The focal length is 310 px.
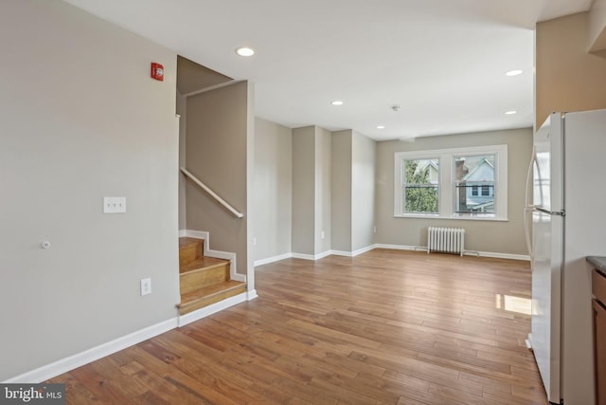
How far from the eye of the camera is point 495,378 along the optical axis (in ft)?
6.70

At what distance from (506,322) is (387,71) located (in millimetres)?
2718

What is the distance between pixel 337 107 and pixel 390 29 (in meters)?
2.16

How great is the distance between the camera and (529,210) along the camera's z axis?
87.9 inches

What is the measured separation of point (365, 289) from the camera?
13.0 ft

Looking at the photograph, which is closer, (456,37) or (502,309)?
(456,37)

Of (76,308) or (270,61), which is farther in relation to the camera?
(270,61)

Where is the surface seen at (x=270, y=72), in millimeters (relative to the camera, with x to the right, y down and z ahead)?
(-348, -1380, 3334)

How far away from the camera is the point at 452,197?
649cm

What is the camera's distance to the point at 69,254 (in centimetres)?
214

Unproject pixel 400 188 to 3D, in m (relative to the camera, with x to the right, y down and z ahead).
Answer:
(2.17, -0.32, 7.01)

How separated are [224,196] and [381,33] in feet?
7.75

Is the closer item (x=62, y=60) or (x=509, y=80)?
(x=62, y=60)

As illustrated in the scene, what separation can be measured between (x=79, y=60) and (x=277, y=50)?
154 centimetres

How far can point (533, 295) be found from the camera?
7.42 feet

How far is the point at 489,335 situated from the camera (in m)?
2.69

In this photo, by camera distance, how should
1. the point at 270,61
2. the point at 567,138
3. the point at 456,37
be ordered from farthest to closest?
the point at 270,61 > the point at 456,37 > the point at 567,138

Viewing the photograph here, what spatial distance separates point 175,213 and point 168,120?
823mm

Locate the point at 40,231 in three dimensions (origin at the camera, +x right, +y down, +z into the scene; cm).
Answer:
(-168, 19, 201)

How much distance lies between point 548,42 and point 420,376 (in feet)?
8.36

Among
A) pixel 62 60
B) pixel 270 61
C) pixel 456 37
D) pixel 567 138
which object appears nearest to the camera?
pixel 567 138

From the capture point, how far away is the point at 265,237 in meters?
5.43

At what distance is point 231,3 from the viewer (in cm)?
215
